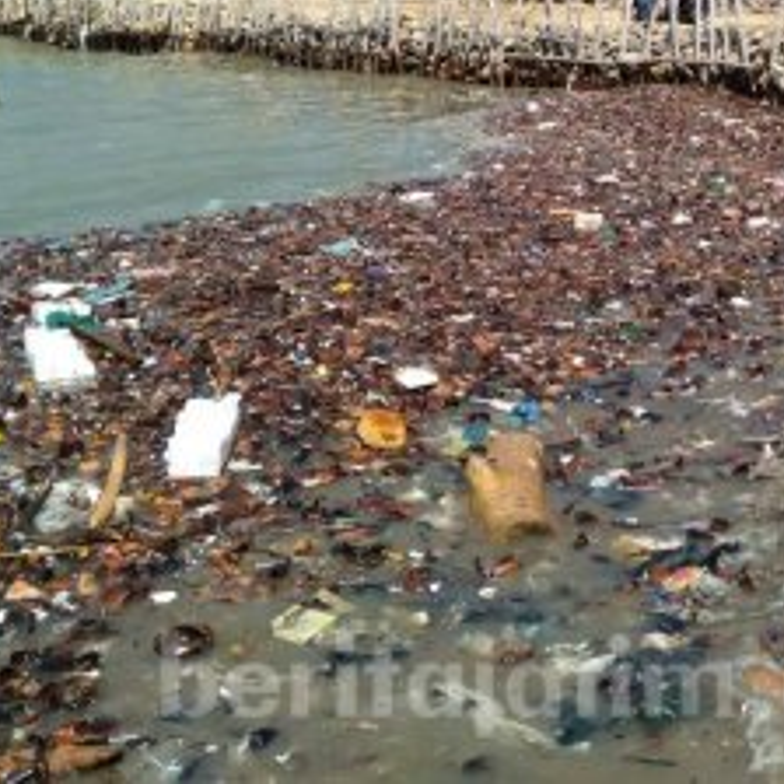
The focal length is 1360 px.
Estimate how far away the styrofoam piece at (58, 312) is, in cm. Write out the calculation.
Edges: (31, 315), (92, 309)
Real span ≈ 31.4 cm
Span in pixels = √((92 − 31)² + (315 − 309)²) = 61 px
Depth = focal length × real span / span in pixels = 1360 × 31.4 / 61 = 700.1 cm
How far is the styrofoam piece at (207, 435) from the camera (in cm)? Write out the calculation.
Edges: (239, 394), (168, 477)
Real span ≈ 42.0 cm
Span in pixels = √((239 − 168)² + (477 − 394)²) = 109 px
Depth = focal length × real span / span in pixels = 1360 × 42.0 / 109 = 524.0 cm
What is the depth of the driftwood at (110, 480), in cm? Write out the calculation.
Edges: (126, 433), (93, 529)
Real span ≈ 36.7 cm
Span in pixels = √((126 − 93)² + (529 − 433)²) = 102 px
Depth = focal length × real span / span in pixels = 1360 × 36.7 / 102 = 489.3 cm
